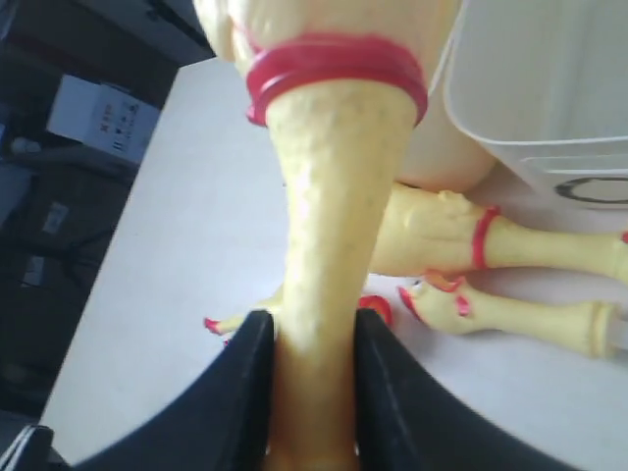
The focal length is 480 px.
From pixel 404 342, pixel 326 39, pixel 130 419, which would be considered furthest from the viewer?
pixel 130 419

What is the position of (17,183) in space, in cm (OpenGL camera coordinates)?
(-102.7, 10.7, -169.9)

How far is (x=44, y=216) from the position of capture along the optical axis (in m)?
1.746

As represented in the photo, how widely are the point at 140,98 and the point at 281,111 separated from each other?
1.826m

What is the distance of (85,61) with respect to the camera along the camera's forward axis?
1.762m

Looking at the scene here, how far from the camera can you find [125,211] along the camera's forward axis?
3.029 ft

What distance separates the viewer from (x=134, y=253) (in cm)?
84.2

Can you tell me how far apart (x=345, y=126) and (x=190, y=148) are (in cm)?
78.6

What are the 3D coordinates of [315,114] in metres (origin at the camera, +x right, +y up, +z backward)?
(0.001, 0.018, -0.087)

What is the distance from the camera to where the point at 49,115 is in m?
1.577

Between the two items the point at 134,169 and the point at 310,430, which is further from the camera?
the point at 134,169

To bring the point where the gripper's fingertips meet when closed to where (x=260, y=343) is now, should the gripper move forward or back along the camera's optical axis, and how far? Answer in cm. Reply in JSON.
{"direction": "back", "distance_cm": 2.3}

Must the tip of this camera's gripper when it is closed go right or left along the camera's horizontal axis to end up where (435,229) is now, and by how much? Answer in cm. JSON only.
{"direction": "right", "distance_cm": 9.8}

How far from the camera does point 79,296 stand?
181.7 centimetres

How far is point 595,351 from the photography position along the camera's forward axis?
1.062 ft

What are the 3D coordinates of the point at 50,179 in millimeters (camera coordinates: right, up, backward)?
(-945, 129, -1762)

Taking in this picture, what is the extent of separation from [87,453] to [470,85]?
74.0cm

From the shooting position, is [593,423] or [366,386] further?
[593,423]

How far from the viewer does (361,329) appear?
10.4 centimetres

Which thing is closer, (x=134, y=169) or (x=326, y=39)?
(x=326, y=39)

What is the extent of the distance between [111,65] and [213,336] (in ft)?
4.958

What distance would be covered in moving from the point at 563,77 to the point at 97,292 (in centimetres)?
80.6

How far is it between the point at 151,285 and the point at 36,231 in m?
1.199

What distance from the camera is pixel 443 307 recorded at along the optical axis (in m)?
0.393

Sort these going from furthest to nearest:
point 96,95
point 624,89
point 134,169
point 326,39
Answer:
1. point 134,169
2. point 96,95
3. point 624,89
4. point 326,39

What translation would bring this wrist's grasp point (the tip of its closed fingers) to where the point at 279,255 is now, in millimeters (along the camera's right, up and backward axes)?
(-40, -19, -478)

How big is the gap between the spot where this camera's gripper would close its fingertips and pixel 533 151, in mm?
218
